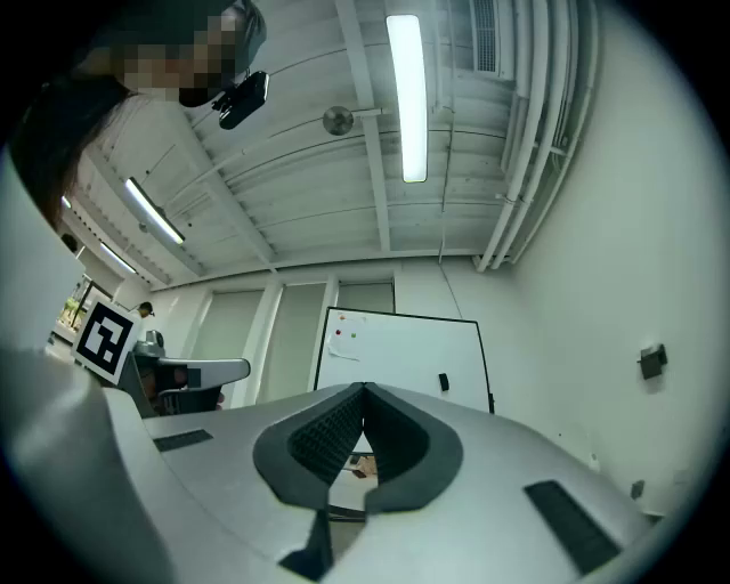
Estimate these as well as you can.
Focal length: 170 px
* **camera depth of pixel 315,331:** 2.1 m
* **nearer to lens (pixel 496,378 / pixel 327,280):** Pixel 496,378
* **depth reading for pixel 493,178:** 1.3 m
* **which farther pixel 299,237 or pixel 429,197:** Pixel 299,237
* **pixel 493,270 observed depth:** 2.0 m
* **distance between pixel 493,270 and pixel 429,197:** 1.3 m
